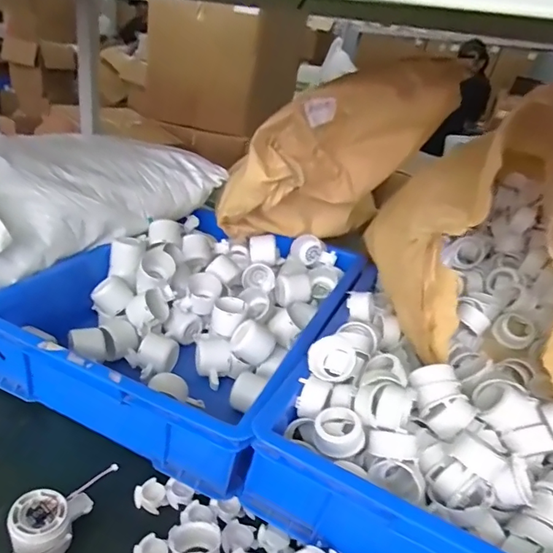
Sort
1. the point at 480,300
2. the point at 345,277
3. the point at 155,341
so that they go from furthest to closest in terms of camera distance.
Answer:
the point at 345,277 > the point at 480,300 > the point at 155,341

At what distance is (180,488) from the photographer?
1.657 ft

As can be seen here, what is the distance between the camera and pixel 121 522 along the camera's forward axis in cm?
45.9

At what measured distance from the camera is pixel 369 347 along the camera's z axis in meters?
0.616

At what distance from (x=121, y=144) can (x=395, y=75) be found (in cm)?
59.5

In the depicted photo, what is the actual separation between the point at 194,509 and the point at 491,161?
589mm

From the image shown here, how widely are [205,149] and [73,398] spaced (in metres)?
1.305

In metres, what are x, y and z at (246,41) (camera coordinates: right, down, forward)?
(-0.128, -0.797, 1.776)

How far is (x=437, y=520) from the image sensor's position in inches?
17.53

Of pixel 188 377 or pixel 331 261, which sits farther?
pixel 331 261

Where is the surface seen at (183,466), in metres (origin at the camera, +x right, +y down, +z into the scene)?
(-0.112, 0.228, 0.516)

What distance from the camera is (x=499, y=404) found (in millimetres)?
537

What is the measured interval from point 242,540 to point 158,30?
167.4 centimetres

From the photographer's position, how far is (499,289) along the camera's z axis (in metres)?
0.845

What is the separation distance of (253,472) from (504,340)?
459 mm

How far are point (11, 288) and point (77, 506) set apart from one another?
1.095 ft

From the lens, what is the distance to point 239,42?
177.8cm

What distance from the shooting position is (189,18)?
5.492ft

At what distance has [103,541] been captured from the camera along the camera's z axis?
0.429 metres

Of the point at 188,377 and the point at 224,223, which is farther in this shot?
the point at 224,223

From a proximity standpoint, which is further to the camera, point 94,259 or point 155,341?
point 94,259

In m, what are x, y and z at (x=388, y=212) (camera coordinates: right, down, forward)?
(0.186, -0.102, 0.886)

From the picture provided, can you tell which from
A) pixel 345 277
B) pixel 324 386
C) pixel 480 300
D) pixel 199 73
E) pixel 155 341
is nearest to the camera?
pixel 324 386
